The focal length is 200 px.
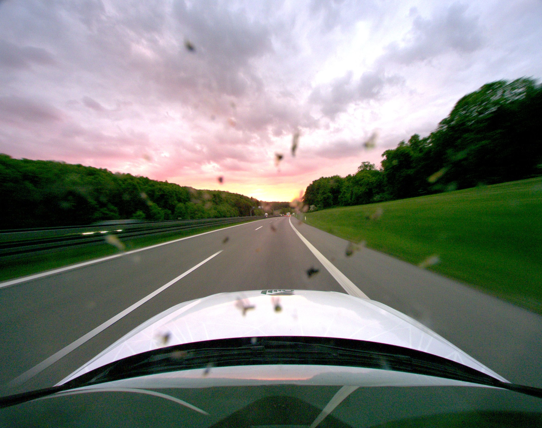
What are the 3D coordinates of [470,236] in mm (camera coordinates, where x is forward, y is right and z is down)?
(6658, 6432, 771)

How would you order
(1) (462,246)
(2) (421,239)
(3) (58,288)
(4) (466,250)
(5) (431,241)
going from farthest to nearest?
(2) (421,239), (5) (431,241), (1) (462,246), (4) (466,250), (3) (58,288)

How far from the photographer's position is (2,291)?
425cm

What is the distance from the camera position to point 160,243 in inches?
458

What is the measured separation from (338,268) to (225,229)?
56.7ft

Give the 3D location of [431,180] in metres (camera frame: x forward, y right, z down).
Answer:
(62.80, 48.66, -9.80)

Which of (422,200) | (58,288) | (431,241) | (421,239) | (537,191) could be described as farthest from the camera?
(422,200)

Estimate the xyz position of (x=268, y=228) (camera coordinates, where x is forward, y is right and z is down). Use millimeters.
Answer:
(22215, -696, 1721)

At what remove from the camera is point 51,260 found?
261 inches

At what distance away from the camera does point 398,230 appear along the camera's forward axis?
10677 mm

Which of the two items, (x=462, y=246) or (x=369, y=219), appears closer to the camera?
(x=462, y=246)

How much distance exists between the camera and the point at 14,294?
161 inches

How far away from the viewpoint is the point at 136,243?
10817mm

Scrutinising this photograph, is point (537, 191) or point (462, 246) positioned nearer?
point (462, 246)

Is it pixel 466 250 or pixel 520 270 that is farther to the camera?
pixel 466 250

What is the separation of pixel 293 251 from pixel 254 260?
218cm

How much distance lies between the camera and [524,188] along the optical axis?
21.1 meters

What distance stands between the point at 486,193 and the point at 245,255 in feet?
101

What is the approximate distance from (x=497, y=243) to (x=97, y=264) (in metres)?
12.4

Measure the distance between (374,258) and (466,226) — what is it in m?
4.29

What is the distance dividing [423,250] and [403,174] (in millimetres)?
77185

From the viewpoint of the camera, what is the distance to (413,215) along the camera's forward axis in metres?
12.0

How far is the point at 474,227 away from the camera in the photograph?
7.32 metres
